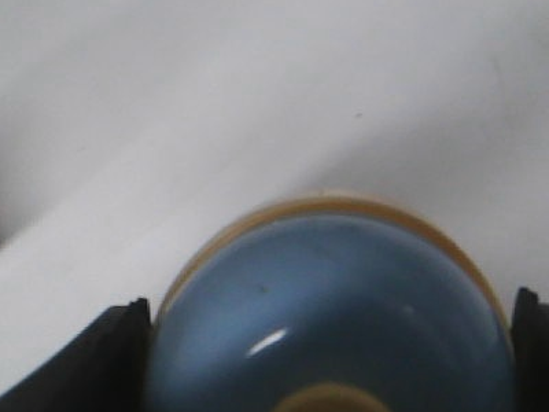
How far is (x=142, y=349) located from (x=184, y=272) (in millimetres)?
15

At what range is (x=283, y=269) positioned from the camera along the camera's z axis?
0.093 metres

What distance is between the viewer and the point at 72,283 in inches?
8.14

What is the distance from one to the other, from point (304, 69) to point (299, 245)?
0.391 ft

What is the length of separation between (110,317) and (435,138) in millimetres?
120

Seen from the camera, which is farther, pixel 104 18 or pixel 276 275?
pixel 104 18

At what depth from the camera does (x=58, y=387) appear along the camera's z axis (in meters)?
0.091

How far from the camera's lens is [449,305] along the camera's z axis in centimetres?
9.4

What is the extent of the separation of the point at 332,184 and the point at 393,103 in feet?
0.101

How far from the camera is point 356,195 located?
7.41 inches

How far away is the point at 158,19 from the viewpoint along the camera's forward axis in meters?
0.210

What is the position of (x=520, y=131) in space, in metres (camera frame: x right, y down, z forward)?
(0.074, -0.023, 0.197)

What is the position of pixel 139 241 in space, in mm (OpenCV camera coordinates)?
(-40, 10, 206)

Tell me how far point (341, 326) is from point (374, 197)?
4.30 inches

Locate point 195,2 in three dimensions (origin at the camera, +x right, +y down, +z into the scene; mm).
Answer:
(-24, -63, 210)

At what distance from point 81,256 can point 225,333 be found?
12.5cm

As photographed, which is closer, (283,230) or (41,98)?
(283,230)

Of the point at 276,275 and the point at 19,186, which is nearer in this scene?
the point at 276,275

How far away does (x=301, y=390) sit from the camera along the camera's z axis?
0.291 feet

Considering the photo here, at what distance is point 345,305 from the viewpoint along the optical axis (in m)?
0.090

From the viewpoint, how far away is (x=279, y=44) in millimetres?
206
